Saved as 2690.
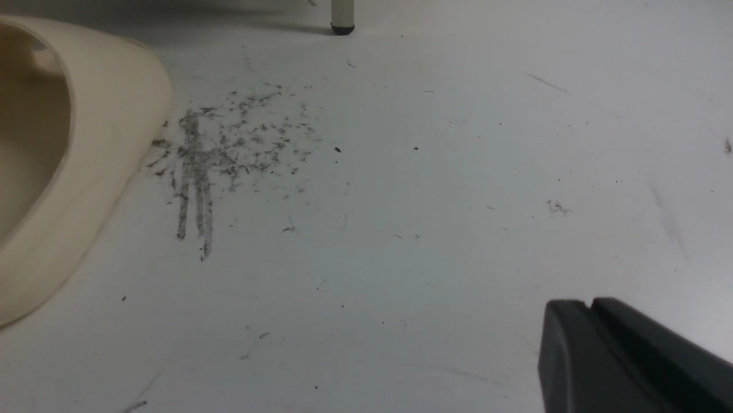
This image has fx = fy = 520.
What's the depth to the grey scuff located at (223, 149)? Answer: ~0.356 m
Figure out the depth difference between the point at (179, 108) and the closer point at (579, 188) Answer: ~0.052 m
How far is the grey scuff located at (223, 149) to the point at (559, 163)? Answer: ~0.230 m
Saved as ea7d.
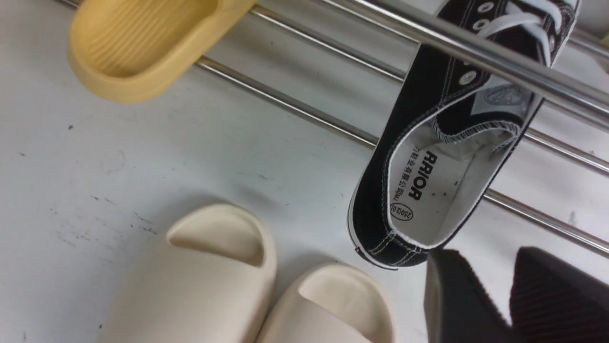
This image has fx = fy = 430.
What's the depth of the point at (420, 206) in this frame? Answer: ~0.291 m
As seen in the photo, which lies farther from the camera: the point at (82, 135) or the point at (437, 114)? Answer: The point at (82, 135)
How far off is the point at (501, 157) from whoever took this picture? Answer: ~0.245 m
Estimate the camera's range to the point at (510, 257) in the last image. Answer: ~0.387 m
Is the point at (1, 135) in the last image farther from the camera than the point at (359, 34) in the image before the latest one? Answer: No
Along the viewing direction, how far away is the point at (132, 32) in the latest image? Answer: ~0.336 m
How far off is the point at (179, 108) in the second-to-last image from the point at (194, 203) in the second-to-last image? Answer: ~0.108 m
